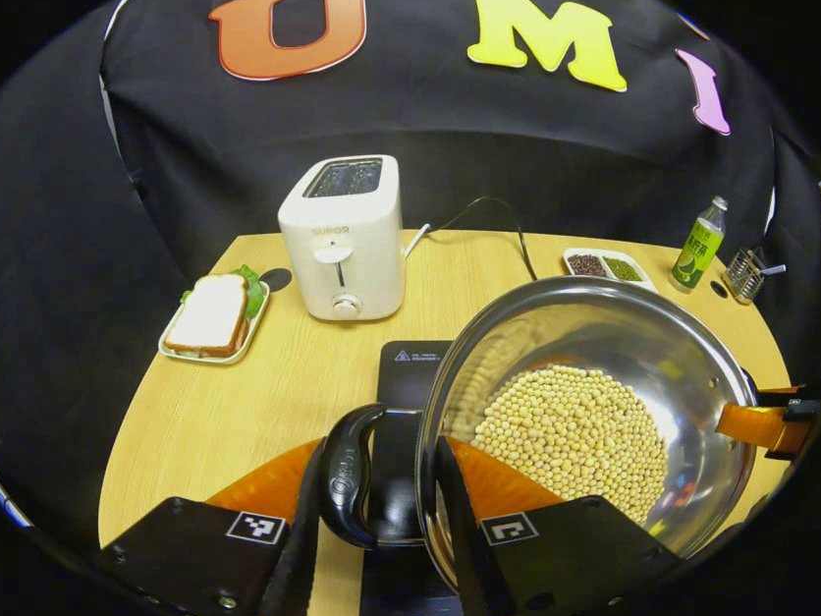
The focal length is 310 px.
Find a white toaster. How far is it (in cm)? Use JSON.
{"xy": [345, 235], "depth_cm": 27.8}
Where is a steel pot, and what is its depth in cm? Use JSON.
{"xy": [630, 343], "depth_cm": 19.3}
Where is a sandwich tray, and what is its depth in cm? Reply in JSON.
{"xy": [214, 318], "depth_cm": 32.5}
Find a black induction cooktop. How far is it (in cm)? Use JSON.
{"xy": [409, 372], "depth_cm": 26.3}
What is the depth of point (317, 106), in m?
0.420
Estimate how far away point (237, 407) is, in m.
0.281
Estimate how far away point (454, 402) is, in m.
0.161
